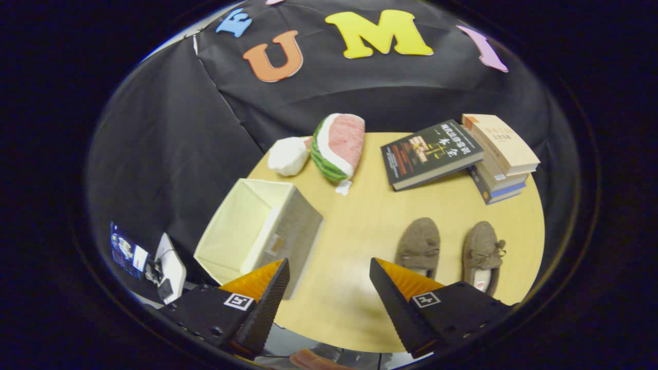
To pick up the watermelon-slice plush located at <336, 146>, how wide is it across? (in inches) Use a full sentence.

The width of the watermelon-slice plush located at <336, 146> is 5.8 inches.

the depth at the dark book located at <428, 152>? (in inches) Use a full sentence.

The distance from the camera to the dark book located at <428, 152> comes out to 14.3 inches.

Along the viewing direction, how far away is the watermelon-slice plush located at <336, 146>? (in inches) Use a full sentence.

The distance between the lens and the watermelon-slice plush located at <336, 146> is 17.0 inches.

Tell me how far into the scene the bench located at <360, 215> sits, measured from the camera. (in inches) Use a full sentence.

From the lens, the bench located at <360, 215> is about 15.9 inches away.

